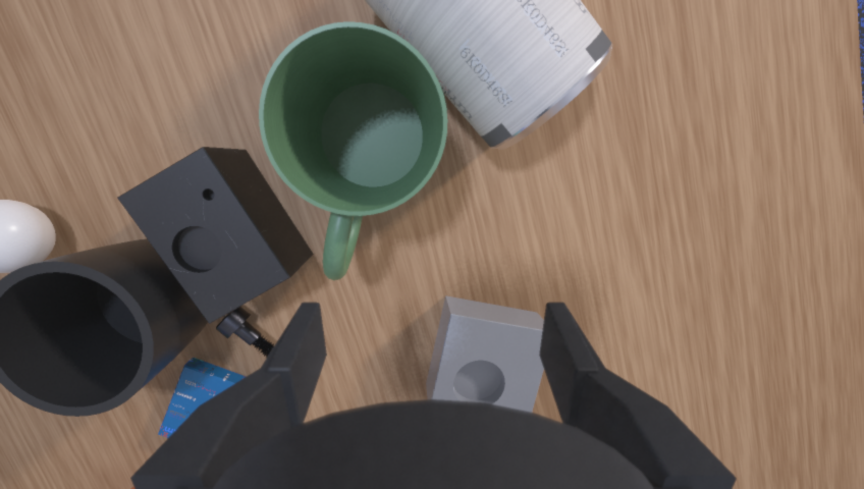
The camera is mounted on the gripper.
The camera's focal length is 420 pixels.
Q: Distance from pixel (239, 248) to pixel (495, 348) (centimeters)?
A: 15
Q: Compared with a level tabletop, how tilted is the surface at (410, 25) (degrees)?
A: 62
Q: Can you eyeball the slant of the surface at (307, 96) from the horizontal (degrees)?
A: 87
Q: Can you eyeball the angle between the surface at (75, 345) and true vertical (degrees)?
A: 2
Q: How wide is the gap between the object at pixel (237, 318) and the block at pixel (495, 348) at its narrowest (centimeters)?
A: 9
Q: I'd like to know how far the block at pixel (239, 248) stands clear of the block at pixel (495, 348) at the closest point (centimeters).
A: 9
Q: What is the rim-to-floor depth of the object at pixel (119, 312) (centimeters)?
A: 6
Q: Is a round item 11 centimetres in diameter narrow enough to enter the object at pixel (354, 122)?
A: No.
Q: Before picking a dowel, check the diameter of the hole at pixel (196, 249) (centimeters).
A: 2
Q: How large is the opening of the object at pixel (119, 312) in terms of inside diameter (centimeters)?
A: 7
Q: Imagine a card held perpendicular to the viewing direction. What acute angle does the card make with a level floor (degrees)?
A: 12
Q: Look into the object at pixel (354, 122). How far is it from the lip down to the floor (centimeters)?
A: 9
